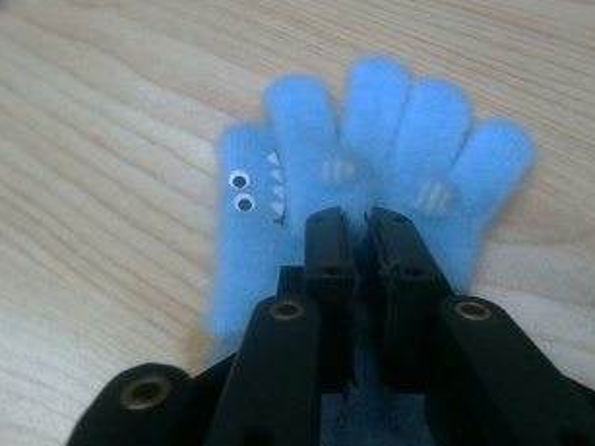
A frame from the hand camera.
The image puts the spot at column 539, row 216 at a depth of 0.119 m.
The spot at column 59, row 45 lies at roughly 0.153 m from the camera.
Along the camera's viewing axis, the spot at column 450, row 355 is 0.065 m out.
